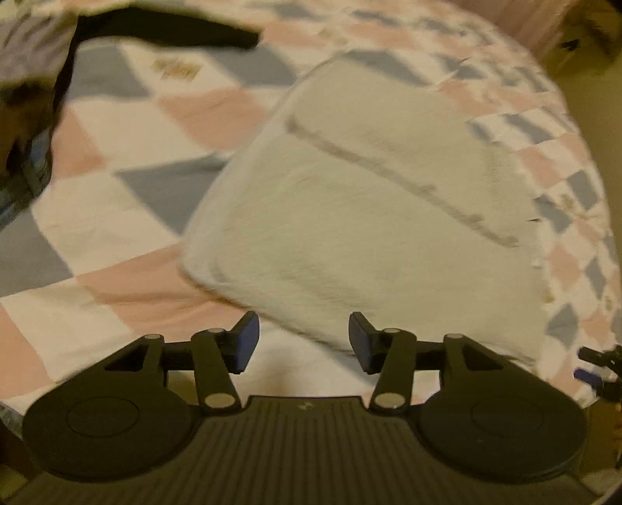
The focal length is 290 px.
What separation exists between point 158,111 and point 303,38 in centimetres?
33.8

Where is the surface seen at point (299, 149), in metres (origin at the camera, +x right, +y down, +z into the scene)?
(-0.010, -0.135, 0.385)

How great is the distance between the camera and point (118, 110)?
0.30 meters

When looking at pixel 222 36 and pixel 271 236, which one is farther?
pixel 222 36

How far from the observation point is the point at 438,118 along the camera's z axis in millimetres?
454

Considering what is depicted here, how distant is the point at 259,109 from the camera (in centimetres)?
38.9

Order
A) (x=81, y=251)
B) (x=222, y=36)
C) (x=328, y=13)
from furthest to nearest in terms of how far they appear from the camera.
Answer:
(x=328, y=13), (x=222, y=36), (x=81, y=251)

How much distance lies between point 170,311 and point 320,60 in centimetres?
49.4

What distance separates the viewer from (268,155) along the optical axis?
1.204 ft

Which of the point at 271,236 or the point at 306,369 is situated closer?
the point at 306,369

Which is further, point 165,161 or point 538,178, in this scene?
point 538,178

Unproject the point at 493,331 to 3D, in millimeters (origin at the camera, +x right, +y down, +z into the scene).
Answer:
(261, 115, 333)

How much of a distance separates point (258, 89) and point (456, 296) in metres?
0.41

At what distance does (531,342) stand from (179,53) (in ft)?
2.43

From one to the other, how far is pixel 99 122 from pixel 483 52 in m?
1.08

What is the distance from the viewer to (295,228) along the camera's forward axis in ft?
1.12

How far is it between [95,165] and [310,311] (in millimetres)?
309

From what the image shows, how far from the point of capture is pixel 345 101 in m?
0.43

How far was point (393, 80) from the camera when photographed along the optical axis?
1.602ft

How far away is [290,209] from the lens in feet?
1.15

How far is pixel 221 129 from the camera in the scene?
36.1cm

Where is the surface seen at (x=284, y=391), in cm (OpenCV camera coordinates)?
(-2.3, 14.7, 27.4)

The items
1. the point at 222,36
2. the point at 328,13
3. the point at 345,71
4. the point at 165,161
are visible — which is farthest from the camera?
the point at 328,13
